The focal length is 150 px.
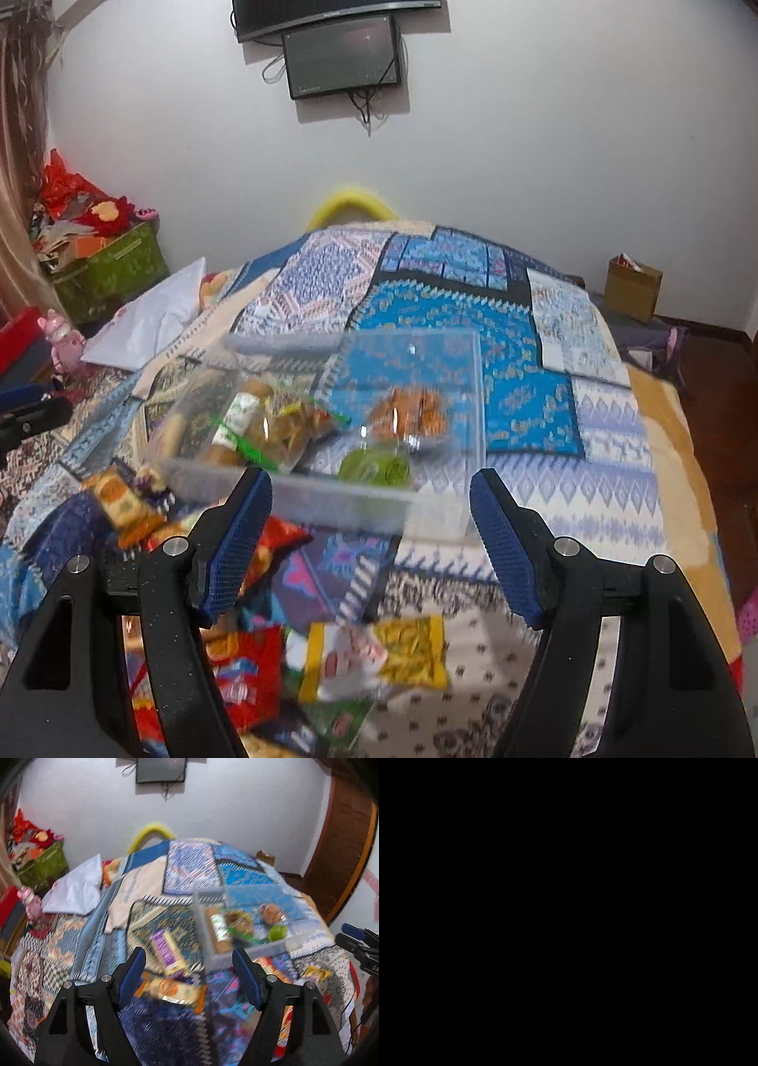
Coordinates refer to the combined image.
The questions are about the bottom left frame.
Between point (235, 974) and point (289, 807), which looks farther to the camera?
point (289, 807)

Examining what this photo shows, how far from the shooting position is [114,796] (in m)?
0.815

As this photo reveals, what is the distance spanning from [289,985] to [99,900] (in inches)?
28.69

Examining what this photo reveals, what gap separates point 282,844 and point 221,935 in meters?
1.784

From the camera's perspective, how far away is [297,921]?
332mm

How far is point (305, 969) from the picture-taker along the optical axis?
224mm

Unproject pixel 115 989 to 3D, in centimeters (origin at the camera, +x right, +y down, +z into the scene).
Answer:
(-4.0, 4.2, 6.2)

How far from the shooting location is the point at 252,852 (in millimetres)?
1452

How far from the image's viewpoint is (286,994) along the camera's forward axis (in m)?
0.055

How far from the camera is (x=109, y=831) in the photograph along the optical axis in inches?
40.94

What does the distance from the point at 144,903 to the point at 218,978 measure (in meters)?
0.241

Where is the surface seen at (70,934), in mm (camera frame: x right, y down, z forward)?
(-470, 91, 424)

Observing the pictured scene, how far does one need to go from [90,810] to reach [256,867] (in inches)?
54.94

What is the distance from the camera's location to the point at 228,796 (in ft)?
3.214

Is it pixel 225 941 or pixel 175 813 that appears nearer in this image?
pixel 225 941

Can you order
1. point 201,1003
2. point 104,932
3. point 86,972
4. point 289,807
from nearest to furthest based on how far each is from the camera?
point 201,1003
point 86,972
point 104,932
point 289,807

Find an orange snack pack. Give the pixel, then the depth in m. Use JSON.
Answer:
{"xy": [170, 989], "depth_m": 0.196}

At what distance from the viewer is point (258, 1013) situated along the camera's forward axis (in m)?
0.179
